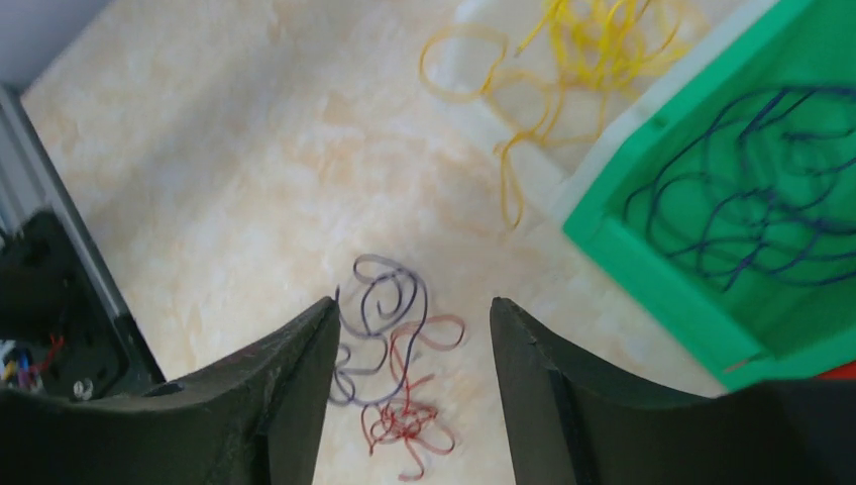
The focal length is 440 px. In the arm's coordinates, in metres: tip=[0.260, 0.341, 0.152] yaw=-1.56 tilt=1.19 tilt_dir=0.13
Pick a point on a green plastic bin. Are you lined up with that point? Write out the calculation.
Green plastic bin: at (768, 328)
Where the gripper would land if it went straight down: (481, 340)
Offset right in the picture: about 0.153 m
Offset up in the picture: about 0.001 m
Picture right, in the arm's axes = (cos(yaw), sin(yaw)) = (cos(-1.56), sin(-1.56)) = (0.011, -1.000)
Picture up, in the arm's axes = (-sin(yaw), cos(yaw)) = (1.000, 0.011)
Move = offset right * picture right + offset up * picture up = 0.153 * (0.011, -1.000) + 0.001 * (1.000, 0.011) = (0.003, -0.153) m
Target = tip + move = (0.260, 0.341) + (0.003, -0.153) = (0.263, 0.188) m
Distance to move = sqrt(0.003^2 + (-0.153)^2) = 0.153 m
Lined up (within 0.02 m)? 0.153 >= 0.02, so no
